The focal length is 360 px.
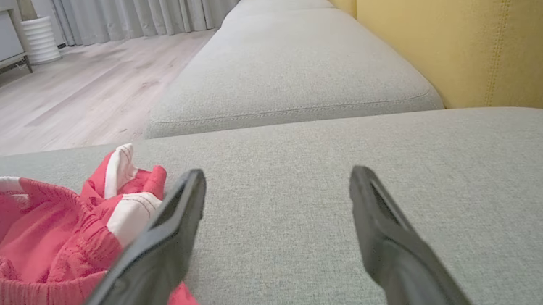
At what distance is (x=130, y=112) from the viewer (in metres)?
1.678

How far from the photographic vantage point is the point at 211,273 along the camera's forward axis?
237 millimetres

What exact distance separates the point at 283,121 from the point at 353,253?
0.401m

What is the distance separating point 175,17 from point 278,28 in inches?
110.46

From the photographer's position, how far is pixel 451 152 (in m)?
0.345

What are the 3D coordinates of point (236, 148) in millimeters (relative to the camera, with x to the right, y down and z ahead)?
(-39, -5, 398)

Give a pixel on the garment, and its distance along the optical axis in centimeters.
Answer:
[48,253], 21.6 centimeters

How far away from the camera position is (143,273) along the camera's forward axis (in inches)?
2.83

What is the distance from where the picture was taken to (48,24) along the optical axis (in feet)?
9.650

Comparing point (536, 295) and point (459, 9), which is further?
point (459, 9)

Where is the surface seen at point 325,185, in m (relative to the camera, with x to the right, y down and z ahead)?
(0.047, 0.028, 0.311)

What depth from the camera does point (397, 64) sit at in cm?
71.1

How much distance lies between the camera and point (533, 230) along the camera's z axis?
0.803 ft

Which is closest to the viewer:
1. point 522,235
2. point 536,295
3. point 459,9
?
point 536,295

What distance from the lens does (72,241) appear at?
0.685ft

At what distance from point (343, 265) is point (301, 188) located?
0.291 feet

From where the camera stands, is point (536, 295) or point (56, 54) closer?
point (536, 295)

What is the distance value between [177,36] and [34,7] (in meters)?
1.190
